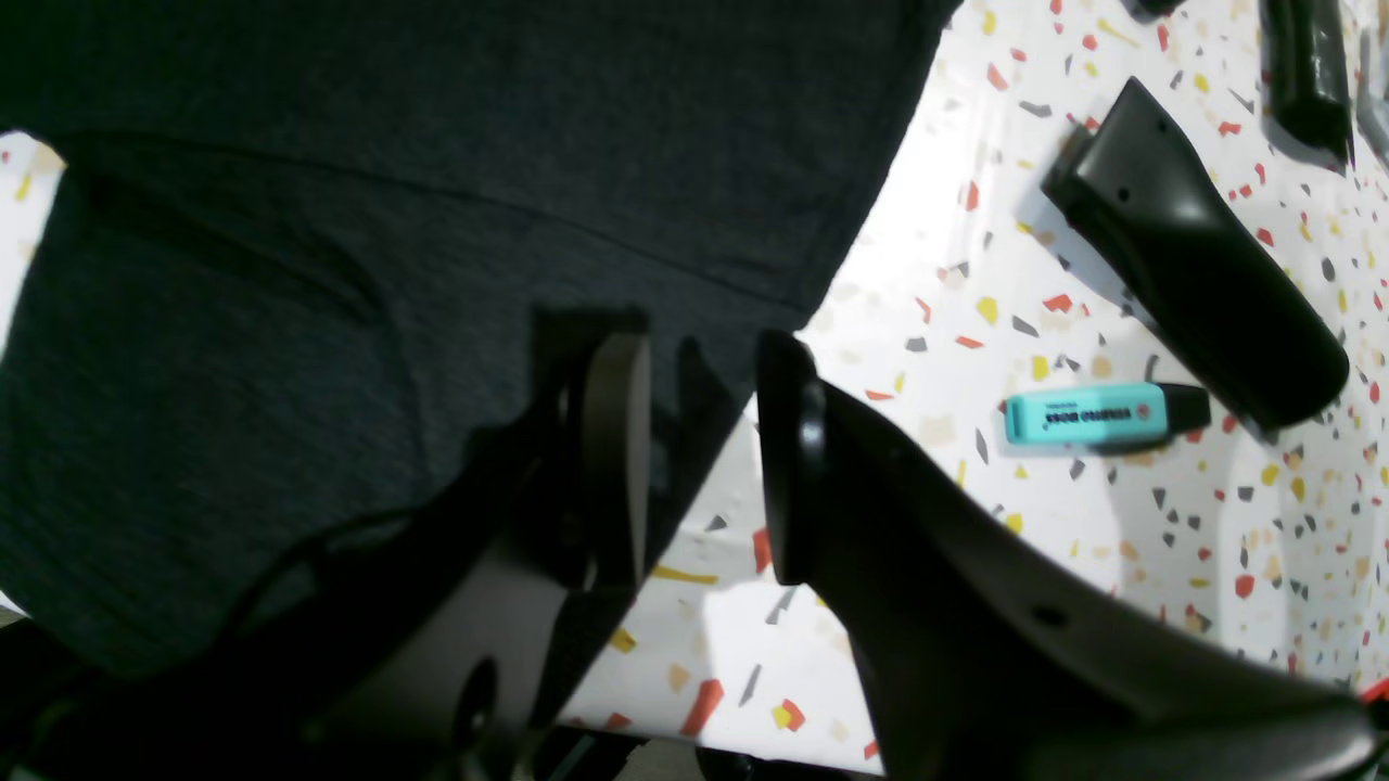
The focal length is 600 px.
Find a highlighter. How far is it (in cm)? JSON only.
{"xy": [1135, 413], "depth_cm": 25.3}
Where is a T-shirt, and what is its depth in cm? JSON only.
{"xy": [403, 191], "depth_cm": 18.8}
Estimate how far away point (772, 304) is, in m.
0.218
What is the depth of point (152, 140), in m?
0.170
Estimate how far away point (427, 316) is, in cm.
18.9
